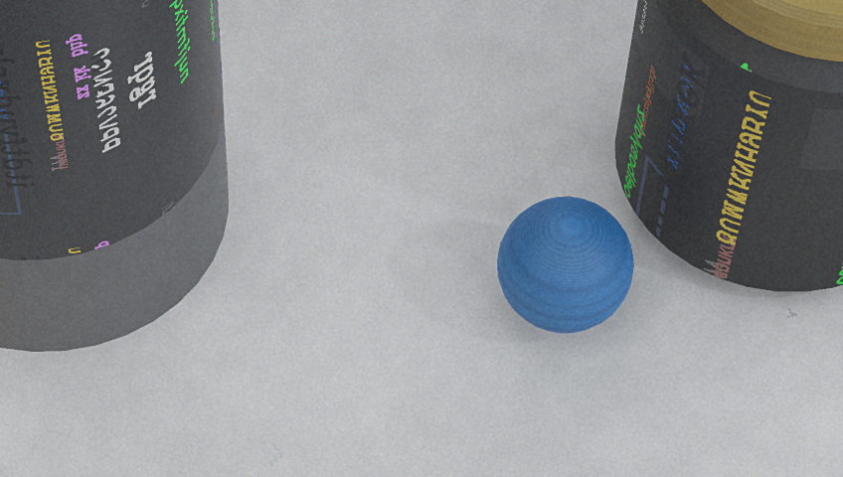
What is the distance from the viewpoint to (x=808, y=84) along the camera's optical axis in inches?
20.99

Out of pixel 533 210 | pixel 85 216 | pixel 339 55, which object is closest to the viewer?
pixel 85 216

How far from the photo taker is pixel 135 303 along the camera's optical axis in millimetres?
585

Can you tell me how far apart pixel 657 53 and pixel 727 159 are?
0.097ft

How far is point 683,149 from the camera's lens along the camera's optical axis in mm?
572

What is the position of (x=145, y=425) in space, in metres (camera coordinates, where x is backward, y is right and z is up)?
(-0.579, -0.066, -0.045)

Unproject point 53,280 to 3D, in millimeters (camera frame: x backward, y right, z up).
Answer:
(-564, -86, -10)

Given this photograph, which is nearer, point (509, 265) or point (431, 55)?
point (509, 265)

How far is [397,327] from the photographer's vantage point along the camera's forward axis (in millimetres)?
597

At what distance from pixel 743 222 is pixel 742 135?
32 mm

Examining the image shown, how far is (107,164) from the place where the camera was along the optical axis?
1.756 ft

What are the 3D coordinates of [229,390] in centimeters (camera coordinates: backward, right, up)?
(-58.5, -4.6, -3.7)

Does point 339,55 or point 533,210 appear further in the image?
point 339,55

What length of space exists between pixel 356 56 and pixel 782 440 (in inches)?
6.11

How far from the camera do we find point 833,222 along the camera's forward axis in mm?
575

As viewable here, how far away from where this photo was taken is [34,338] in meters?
0.58

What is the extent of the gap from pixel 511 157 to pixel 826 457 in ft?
0.37

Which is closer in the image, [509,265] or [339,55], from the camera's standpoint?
[509,265]

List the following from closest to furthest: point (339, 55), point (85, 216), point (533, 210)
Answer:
point (85, 216) < point (533, 210) < point (339, 55)

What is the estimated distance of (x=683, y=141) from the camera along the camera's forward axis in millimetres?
571

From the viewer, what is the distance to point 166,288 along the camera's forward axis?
1.933 ft

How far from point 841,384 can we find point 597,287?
67 mm
